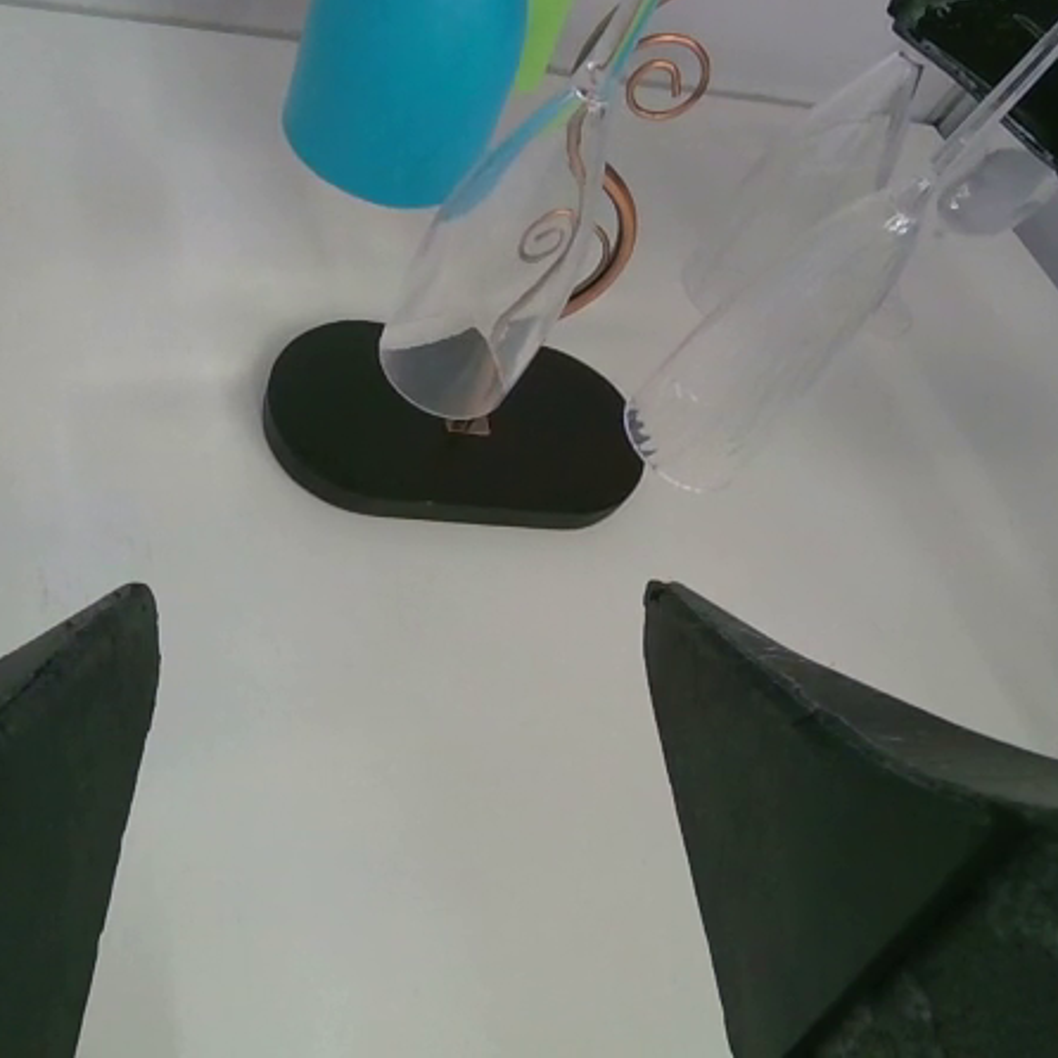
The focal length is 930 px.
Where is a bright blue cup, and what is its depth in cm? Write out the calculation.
Location: (409, 60)
Endpoints: (307, 26), (512, 78)
Size in pixels = √((512 - 307)² + (78 - 26)²) = 211 px
Actual size ≈ 7.2 cm
Depth = focal length · actual size / size in pixels = 930 · 7.2 / 211 = 31.7 cm
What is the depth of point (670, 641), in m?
0.133
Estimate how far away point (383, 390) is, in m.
0.504
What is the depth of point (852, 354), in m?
0.674
